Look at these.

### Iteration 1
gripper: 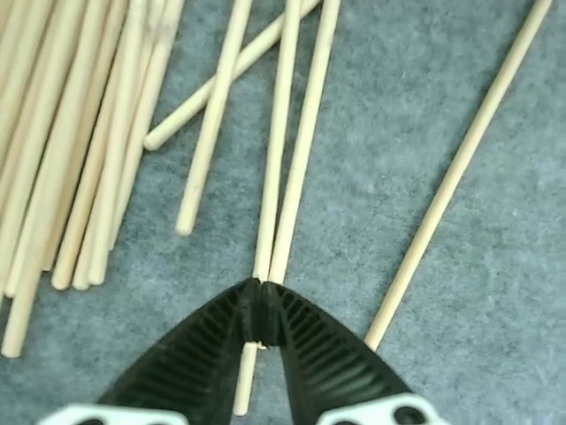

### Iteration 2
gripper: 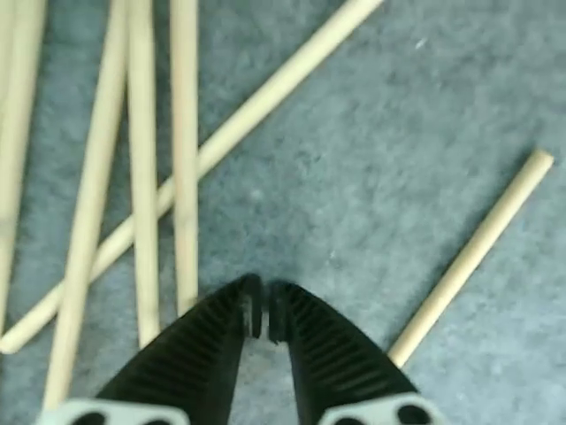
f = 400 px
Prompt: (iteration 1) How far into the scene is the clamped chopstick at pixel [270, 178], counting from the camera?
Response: ~15.0 cm.

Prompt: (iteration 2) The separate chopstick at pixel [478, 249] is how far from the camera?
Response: ~12.5 cm.

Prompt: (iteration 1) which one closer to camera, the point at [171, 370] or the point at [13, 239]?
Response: The point at [171, 370].

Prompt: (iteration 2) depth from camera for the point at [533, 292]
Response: ~13.5 cm.

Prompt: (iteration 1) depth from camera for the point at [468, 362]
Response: ~16.3 cm.

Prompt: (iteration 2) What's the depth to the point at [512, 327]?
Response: ~13.8 cm.

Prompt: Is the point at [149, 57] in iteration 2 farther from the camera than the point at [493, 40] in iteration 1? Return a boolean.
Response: False

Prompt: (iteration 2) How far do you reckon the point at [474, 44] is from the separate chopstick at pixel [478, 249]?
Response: ~6.0 cm.

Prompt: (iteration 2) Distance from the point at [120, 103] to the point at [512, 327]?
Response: ~14.3 cm.

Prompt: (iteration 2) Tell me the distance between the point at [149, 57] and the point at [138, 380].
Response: ~7.5 cm.

